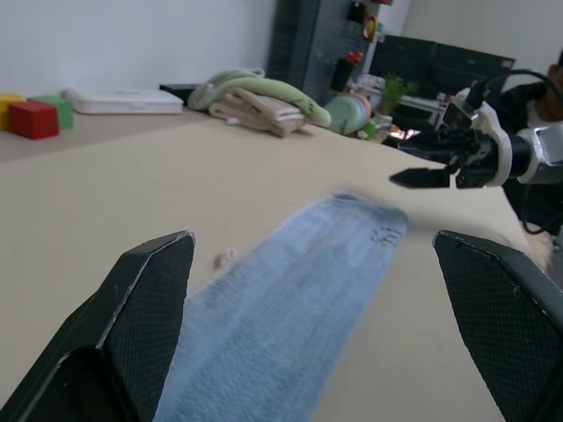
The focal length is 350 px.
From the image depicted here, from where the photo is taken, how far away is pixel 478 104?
0.393m

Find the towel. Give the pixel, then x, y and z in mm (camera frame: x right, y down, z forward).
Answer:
(291, 298), at (8, 62, 244)

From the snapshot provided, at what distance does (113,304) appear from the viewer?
0.205 ft

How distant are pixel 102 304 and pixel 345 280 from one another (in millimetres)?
241

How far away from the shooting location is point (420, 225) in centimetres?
43.2

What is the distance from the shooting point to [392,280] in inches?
12.29

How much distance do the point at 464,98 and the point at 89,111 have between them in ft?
1.883

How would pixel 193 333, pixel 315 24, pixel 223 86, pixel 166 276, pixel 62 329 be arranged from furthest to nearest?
pixel 315 24
pixel 223 86
pixel 193 333
pixel 166 276
pixel 62 329

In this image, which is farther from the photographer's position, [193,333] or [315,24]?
[315,24]

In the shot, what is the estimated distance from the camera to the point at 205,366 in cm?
18.4

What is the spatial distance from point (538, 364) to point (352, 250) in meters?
0.273

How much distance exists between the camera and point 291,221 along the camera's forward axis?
35.9 centimetres

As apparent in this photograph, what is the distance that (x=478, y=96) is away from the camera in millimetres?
392

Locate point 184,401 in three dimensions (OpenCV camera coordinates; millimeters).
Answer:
(-46, 92, 165)

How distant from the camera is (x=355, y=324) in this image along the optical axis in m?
0.248

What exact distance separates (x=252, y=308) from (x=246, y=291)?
1.7 cm

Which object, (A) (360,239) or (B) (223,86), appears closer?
(A) (360,239)

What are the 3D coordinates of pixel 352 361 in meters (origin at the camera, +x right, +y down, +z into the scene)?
(0.046, 0.096, 0.218)
